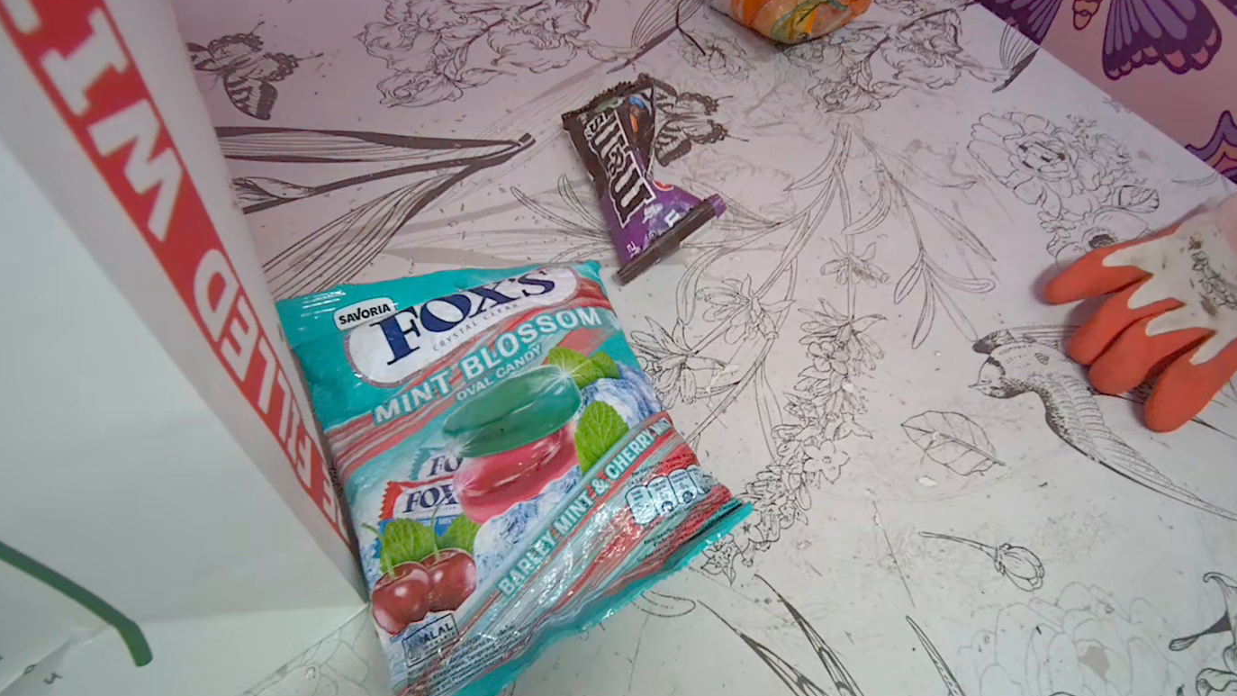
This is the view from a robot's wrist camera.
Q: If the teal packet at (534,493) were turned to face away from the orange glove at (1206,287), which way would it face in the image, left or right?
A: Left.
Q: To wedge a folded napkin into the gap between the teal packet at (534,493) and the orange glove at (1206,287), which side of the teal packet at (534,493) should it go against, from the camera's view: right or left?
A: Right.
Q: If you crop this photo a little at a time from the bottom edge, which of the orange glove at (1206,287) or the teal packet at (534,493) gets cut off first?
A: The teal packet.
Q: If you slide a sheet of paper down over the printed photo from its top edge, which of the teal packet at (534,493) or the orange glove at (1206,287) gets hidden first?
A: The orange glove.
